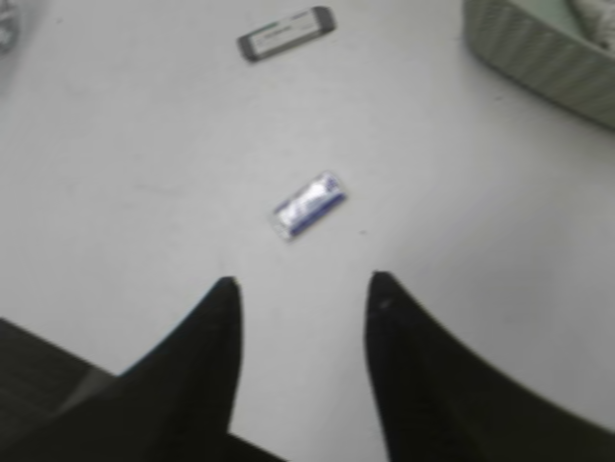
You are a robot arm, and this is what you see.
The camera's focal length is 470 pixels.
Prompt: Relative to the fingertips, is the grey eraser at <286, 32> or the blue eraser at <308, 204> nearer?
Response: the blue eraser

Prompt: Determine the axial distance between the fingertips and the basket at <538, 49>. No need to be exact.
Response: 14 centimeters

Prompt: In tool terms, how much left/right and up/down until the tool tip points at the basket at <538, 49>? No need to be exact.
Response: 12 centimeters right / 5 centimeters up

